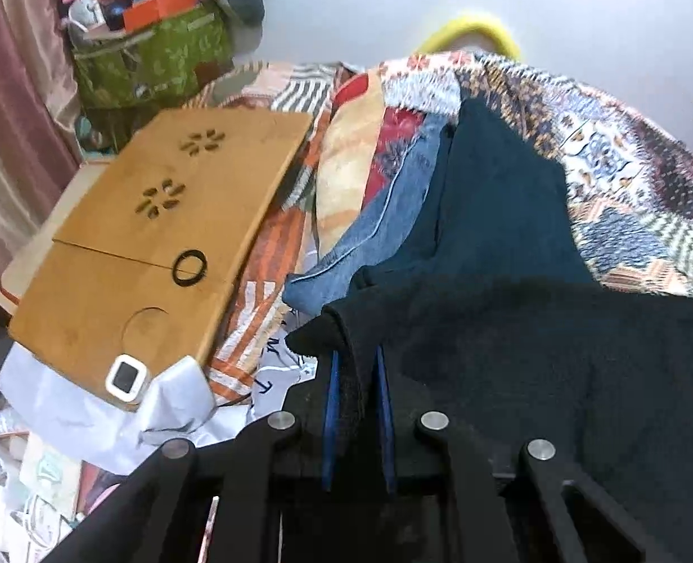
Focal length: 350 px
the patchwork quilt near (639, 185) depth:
410 mm.
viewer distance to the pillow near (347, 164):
431 mm.
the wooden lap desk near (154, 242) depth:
378 mm.
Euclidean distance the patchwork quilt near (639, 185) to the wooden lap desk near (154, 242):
738 mm.
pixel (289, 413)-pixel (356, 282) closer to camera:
Pixel (289, 413).
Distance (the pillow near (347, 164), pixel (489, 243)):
215 mm.
